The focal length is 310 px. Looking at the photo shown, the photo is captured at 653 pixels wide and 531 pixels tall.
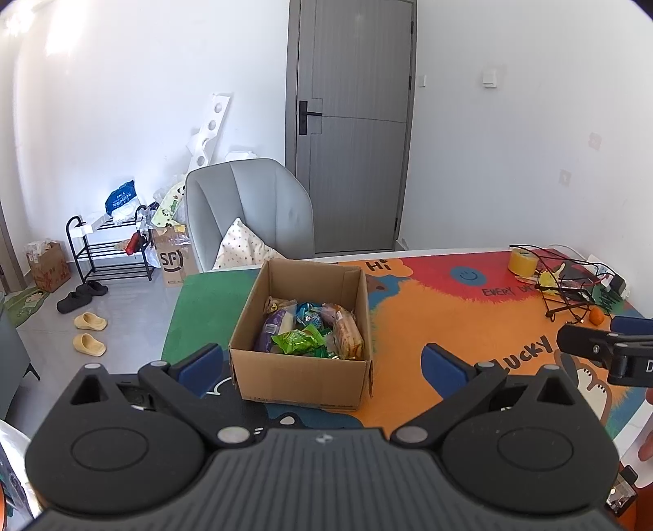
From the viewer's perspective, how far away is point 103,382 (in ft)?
0.229

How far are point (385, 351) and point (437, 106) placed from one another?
169.1cm

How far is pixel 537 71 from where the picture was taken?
772 millimetres

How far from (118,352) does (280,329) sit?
140.0cm

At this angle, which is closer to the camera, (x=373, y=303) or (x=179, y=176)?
(x=373, y=303)

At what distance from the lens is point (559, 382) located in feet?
0.232

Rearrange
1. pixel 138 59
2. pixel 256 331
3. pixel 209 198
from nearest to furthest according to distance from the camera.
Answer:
1. pixel 256 331
2. pixel 209 198
3. pixel 138 59

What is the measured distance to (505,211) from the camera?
115.8cm

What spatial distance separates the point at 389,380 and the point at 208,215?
2.425 feet

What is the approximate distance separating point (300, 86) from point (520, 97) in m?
1.300

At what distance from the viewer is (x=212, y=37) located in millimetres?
1372

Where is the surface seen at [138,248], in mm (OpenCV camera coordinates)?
(-1226, -169, 1758)

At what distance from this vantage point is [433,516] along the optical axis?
36mm

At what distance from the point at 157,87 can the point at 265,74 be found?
0.705 m

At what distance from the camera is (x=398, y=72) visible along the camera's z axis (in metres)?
1.705

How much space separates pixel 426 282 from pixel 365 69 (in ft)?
5.632

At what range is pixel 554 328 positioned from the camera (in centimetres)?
48.6

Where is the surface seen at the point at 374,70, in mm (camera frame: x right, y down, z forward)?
(342, -1351, 1680)

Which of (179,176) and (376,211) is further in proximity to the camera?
(376,211)

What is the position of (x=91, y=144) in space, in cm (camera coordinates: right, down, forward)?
(-159.2, -89.3, 150.2)

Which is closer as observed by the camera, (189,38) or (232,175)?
(232,175)

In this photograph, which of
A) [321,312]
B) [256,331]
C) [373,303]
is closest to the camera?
[256,331]

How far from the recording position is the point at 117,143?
1561mm
